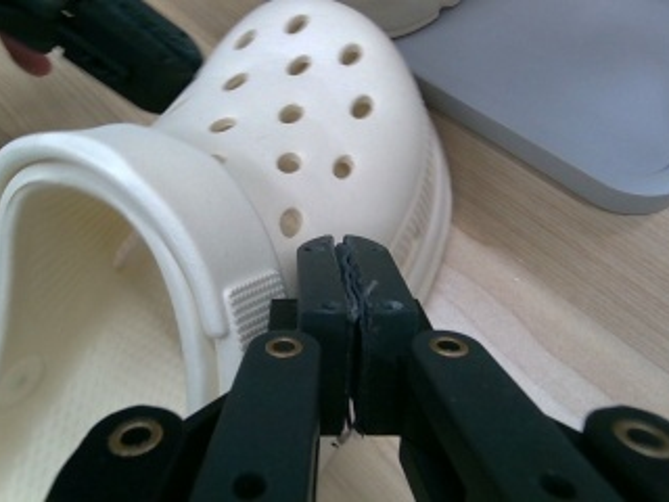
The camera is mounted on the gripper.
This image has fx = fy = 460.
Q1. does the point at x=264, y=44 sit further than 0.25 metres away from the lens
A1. no

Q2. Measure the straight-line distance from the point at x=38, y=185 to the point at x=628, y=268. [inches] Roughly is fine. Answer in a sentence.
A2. The Euclidean distance from the point at x=38, y=185 to the point at x=628, y=268 measures 7 inches.

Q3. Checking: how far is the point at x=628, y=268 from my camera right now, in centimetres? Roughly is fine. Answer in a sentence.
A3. The camera sees the point at x=628, y=268 at a depth of 17 centimetres.

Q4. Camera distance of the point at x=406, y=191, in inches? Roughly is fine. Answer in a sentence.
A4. The range from the camera to the point at x=406, y=191 is 5 inches.

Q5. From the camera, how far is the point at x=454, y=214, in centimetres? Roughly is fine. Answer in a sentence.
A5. The point at x=454, y=214 appears at a camera distance of 19 centimetres.

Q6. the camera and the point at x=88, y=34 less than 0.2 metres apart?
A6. yes

